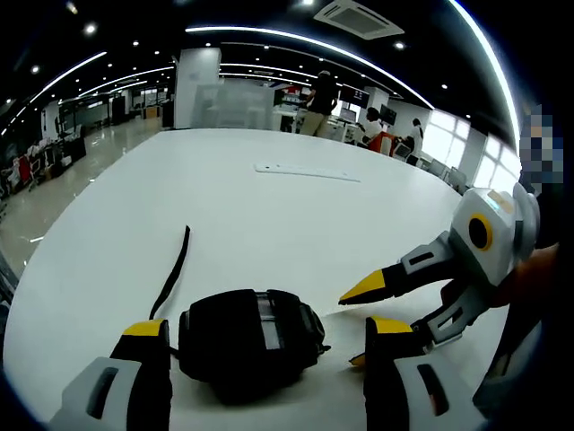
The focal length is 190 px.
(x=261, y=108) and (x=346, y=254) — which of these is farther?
(x=261, y=108)

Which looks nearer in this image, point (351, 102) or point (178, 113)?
point (351, 102)

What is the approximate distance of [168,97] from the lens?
3.862 m

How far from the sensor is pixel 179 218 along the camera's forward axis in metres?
0.253

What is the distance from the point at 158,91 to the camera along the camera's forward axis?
141.89 inches

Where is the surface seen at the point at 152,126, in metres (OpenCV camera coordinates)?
(-3.176, -2.548, 3.549)

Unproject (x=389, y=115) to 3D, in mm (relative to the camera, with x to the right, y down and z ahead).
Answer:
(2703, -2702, 3448)

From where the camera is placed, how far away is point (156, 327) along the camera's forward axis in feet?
0.253

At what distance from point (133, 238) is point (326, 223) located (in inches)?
11.44

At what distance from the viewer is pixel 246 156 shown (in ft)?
1.615

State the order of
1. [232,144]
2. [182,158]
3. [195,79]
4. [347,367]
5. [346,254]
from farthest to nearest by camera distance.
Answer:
1. [195,79]
2. [232,144]
3. [182,158]
4. [346,254]
5. [347,367]

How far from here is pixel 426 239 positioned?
318 mm

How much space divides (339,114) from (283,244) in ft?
14.346

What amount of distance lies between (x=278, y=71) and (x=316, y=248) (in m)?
6.428

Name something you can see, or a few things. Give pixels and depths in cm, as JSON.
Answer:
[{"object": "case", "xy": [247, 337], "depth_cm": 7.4}]

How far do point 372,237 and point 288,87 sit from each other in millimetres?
6096

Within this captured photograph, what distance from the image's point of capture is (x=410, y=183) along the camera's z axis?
25.07 inches

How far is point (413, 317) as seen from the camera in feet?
0.565
